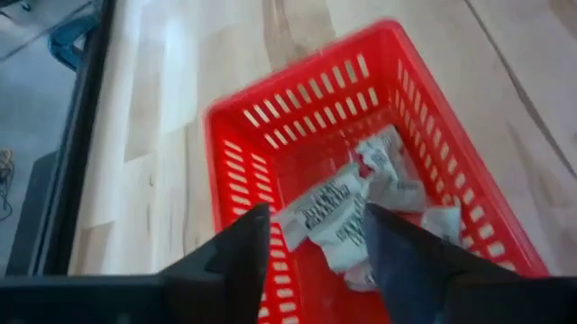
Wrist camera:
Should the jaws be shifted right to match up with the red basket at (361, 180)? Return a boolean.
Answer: true
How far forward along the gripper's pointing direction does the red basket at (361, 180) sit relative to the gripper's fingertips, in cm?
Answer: 5.2 centimetres forward.
